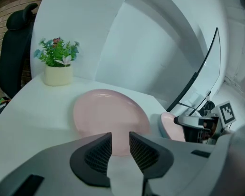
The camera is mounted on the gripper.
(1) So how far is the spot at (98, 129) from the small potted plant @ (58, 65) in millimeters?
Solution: Looks like 265 mm.
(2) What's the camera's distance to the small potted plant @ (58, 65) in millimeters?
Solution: The depth is 194 mm.
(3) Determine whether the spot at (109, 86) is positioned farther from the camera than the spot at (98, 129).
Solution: Yes.
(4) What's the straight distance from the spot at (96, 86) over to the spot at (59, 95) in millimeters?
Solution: Looks like 178 mm.
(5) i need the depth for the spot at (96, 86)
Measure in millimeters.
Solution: I'd say 348 mm.
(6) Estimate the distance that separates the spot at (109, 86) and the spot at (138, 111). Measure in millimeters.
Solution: Straight line: 220 mm.
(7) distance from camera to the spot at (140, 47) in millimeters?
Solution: The spot at (140, 47) sits about 495 mm away.
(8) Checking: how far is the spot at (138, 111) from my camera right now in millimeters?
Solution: It's roughly 294 mm from the lens.
